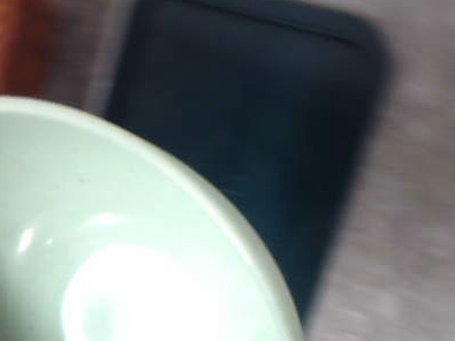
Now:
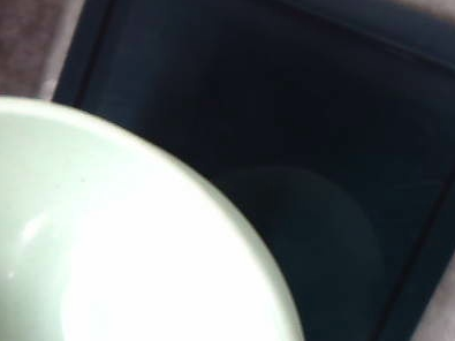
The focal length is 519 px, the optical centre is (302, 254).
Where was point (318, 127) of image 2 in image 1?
[280, 87]
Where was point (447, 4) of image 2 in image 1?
[352, 6]
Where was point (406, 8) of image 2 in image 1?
[325, 10]
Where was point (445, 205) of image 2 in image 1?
[359, 125]
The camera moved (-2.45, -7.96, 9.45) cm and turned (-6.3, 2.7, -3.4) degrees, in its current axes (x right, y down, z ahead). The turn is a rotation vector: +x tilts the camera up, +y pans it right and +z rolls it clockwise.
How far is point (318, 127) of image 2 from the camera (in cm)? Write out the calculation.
Match in image 1: (280, 87)
Lens distortion: small
Corrected for the turn = (280, 87) rotated by (6.3, -2.7, 3.4) degrees = (266, 19)
Disparity in y = 19 - 127 = -108 px
Pixels from centre = 19 - 254 = -235 px
Depth = (focal length * move down - pixels from centre * move ahead) / disparity = (519 * (-7.96) - (-235) * 9.45) / (-108) = (-4131.24 - (-2220.75)) / (-108) = -1910.49 / (-108) = 17.7 cm
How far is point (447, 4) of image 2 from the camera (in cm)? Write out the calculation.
Match in image 1: (352, 6)
Lens distortion: small
Corrected for the turn = (352, 6) rotated by (6.3, -2.7, 3.4) degrees = (347, -64)
Disparity in x = 347 - 447 = -100 px
Pixels from centre = 347 - 302 = 45 px
Depth = (focal length * move right - pixels from centre * move ahead) / disparity = (519 * (-2.45) - 45 * 9.45) / (-100) = (-1271.55 - 425.25) / (-100) = -1696.8 / (-100) = 17.0 cm
